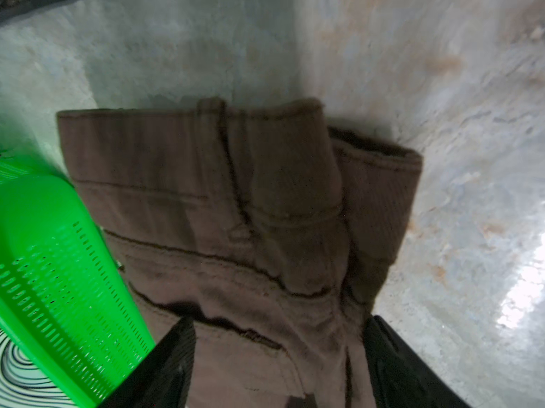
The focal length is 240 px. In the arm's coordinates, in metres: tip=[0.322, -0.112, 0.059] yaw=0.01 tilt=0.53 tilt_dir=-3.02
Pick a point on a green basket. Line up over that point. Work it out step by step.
Green basket: pixel (16, 238)
Going straight down, the gripper lands at: (319, 251)
Offset right in the image ≈ -0.237 m
Offset up in the image ≈ -0.040 m (measured in the arm's xy plane; from this camera angle, the point appears above the landing spot)
Image right, in the arm's axes = (cos(yaw), sin(yaw)) = (cos(0.01), sin(0.01)) = (1.000, 0.010)
Image up, in the arm's axes = (-sin(yaw), cos(yaw)) = (-0.010, 1.000)
Move = offset right × image right + offset up × image up = -0.237 × (1.000, 0.010) + (-0.040) × (-0.010, 1.000) = (-0.237, -0.042) m
Goal = tip + move = (0.322, -0.112) + (-0.237, -0.042) = (0.085, -0.154) m
Distance to move = √((-0.237)² + (-0.042)²) = 0.241 m
Already lined up (within 0.02 m)? 0.241 ≥ 0.02, so no
